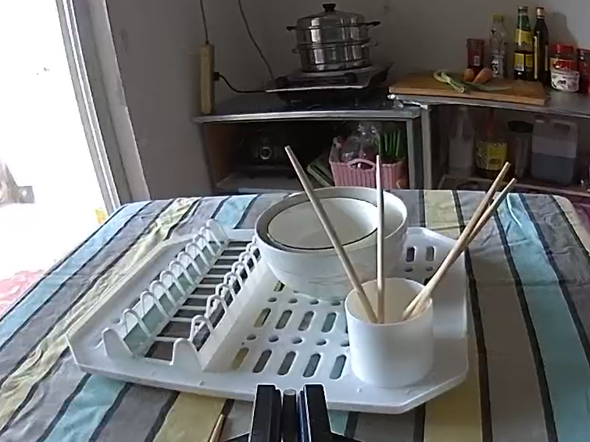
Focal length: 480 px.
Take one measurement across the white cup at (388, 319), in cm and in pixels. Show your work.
Physical size ≈ 8.8 cm
Opposite edges: (388, 278), (390, 387)
Size in the image = √((390 − 388)² + (387 − 278)²) = 109 px
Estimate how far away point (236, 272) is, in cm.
52.6
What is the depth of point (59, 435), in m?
0.370
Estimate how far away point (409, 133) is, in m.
1.259
